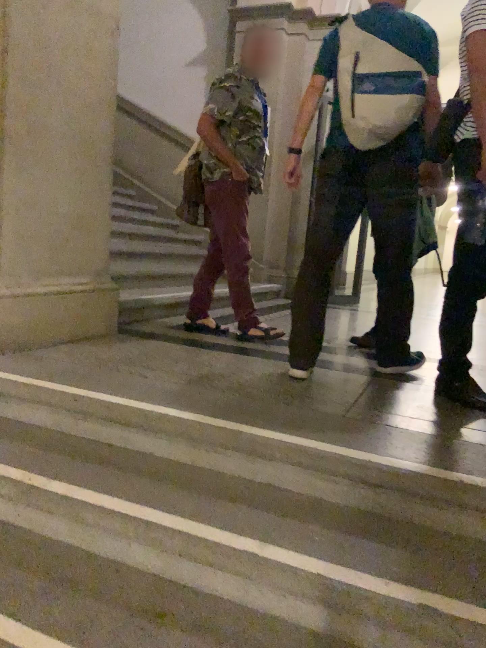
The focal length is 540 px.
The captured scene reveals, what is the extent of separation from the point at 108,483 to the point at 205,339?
4.96 ft

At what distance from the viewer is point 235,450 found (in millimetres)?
1589

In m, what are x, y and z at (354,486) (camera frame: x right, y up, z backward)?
(0.31, -0.46, -1.48)

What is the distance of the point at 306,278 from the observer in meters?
2.33

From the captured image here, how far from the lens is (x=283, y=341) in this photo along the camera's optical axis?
117 inches

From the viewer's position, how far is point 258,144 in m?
3.05

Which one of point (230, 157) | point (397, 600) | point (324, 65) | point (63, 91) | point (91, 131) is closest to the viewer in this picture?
point (397, 600)

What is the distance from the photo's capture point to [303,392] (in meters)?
2.04

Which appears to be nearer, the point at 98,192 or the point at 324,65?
the point at 324,65

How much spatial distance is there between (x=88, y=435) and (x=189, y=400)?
0.35 metres

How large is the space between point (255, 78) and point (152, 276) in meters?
1.71

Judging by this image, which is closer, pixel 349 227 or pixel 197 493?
pixel 197 493

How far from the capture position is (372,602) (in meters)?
1.13

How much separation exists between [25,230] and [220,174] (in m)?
1.15

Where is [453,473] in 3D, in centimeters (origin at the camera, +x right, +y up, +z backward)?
(53, -39, -136)

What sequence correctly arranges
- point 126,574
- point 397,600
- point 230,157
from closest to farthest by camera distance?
point 397,600 < point 126,574 < point 230,157

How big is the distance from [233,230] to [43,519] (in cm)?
198

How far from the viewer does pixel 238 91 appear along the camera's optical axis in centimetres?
296

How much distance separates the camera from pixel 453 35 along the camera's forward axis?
222cm

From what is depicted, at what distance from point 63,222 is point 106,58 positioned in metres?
0.83

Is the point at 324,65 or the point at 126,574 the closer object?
the point at 126,574

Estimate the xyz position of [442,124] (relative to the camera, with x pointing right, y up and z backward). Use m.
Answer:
(0.74, 0.71, -1.99)

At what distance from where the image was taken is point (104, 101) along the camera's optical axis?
8.69ft
